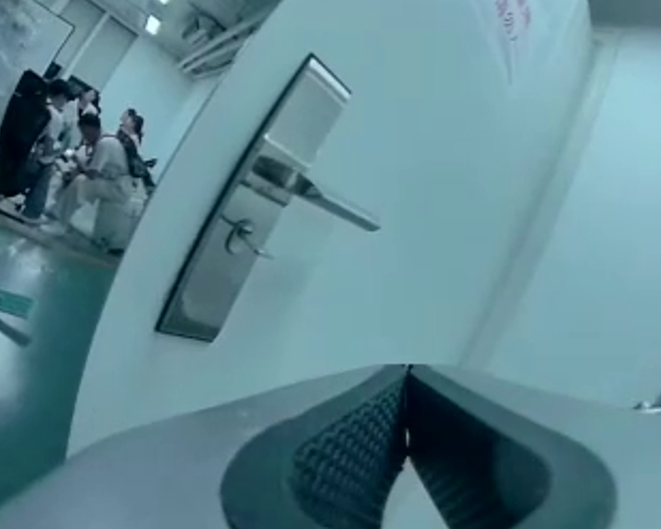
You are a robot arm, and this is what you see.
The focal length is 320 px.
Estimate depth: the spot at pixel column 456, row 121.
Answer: 47.8 centimeters.
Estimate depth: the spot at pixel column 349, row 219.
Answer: 35.9 centimeters.
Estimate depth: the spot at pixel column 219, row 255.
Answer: 35.2 centimeters.
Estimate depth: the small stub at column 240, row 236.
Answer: 35.6 centimeters.
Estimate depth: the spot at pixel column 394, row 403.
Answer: 10.3 centimeters.
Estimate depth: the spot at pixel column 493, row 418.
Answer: 7.2 centimeters.
